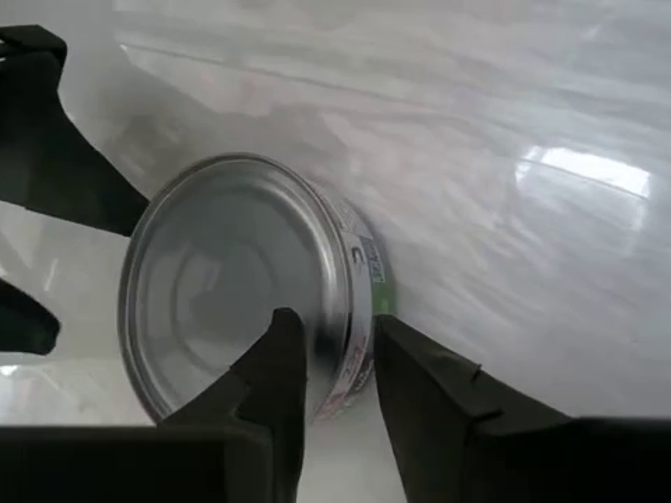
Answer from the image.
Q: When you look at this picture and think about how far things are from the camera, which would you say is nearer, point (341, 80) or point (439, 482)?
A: Point (439, 482).
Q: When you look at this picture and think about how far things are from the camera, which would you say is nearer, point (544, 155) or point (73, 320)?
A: Point (544, 155).
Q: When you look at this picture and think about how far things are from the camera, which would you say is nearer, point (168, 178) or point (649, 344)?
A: Point (649, 344).
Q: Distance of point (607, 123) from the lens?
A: 4.6 inches.
